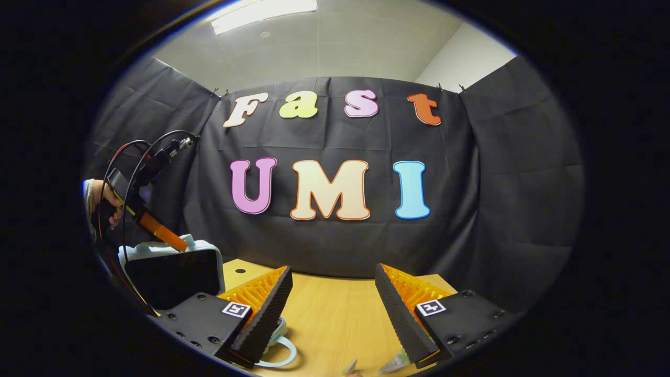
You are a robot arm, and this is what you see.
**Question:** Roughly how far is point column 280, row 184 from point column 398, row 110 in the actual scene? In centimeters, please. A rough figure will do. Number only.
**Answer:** 80

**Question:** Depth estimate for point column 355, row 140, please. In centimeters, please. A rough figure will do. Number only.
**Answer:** 81

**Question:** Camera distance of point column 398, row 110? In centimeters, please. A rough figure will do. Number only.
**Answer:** 81

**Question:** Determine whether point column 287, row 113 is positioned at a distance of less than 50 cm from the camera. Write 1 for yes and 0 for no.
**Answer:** 0

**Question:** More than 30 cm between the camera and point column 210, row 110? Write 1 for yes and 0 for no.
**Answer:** 1

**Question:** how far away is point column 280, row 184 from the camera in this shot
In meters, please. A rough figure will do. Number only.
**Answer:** 0.78

